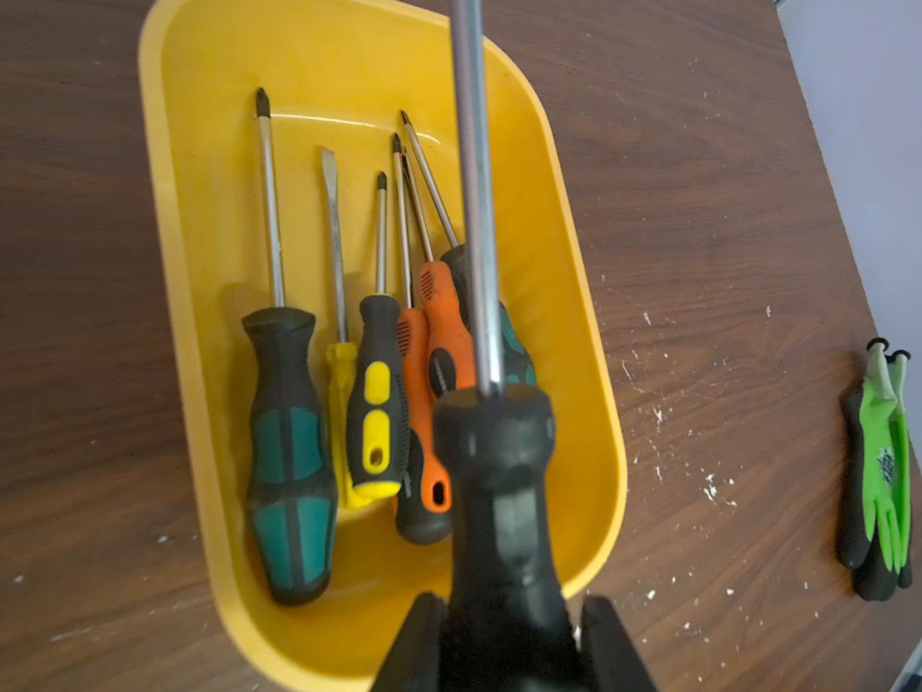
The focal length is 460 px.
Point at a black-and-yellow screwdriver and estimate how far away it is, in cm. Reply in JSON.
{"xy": [380, 409], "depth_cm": 18.7}
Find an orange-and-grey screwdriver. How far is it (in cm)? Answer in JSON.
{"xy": [425, 486], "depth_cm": 19.9}
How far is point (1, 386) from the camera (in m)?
0.164
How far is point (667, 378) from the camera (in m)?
0.349
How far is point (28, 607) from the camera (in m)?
0.156
